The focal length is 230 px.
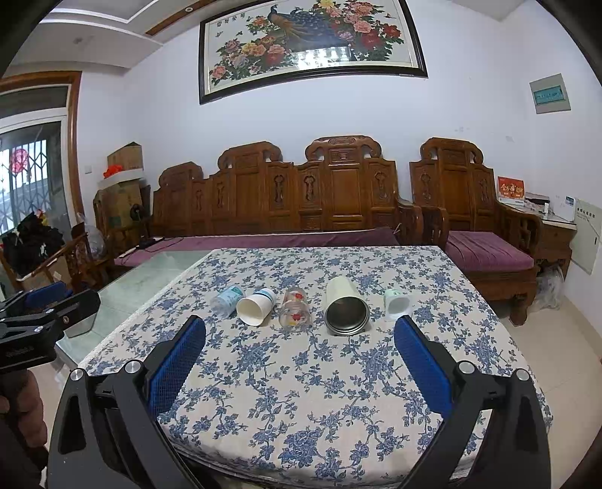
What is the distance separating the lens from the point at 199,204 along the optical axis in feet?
5.847

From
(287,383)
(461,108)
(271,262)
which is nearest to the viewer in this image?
(287,383)

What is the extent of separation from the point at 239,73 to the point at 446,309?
2010 mm

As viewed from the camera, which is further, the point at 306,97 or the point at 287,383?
the point at 306,97

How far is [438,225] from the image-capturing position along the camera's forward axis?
93.1 centimetres

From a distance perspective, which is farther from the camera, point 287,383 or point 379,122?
point 379,122

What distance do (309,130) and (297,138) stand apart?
11.1 centimetres

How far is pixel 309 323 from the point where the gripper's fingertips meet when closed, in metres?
0.382

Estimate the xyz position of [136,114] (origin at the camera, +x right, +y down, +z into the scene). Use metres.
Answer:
(-1.770, -1.509, 1.704)

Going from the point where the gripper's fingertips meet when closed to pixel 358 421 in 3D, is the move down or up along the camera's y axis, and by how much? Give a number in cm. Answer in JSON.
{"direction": "down", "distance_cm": 20.3}

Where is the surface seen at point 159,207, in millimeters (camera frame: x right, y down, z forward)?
(-1342, -440, 1901)

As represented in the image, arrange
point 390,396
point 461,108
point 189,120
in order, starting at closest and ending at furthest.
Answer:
point 390,396 → point 461,108 → point 189,120

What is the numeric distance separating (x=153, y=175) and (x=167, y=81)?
1000 millimetres

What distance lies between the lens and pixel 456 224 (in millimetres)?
1329

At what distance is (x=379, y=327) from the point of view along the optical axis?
455 millimetres

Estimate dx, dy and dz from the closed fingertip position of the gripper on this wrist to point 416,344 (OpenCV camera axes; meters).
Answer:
(0.050, 0.003, -0.043)

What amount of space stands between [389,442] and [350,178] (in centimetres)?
149.7

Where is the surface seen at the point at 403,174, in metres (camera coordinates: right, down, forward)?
(0.723, -0.550, 1.432)

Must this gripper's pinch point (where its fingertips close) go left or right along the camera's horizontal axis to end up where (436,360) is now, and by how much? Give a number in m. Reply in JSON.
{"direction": "right", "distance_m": 0.052}

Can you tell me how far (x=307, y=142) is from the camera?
1516mm

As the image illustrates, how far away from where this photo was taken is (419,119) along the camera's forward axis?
1266 mm

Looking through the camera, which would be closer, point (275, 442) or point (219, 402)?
point (275, 442)

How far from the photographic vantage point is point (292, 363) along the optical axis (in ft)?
1.275

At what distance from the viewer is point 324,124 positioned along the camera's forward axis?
1447 mm

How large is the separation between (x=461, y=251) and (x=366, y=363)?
896 millimetres

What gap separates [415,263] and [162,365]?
78.1 cm

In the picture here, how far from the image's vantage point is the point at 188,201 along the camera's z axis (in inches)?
71.08
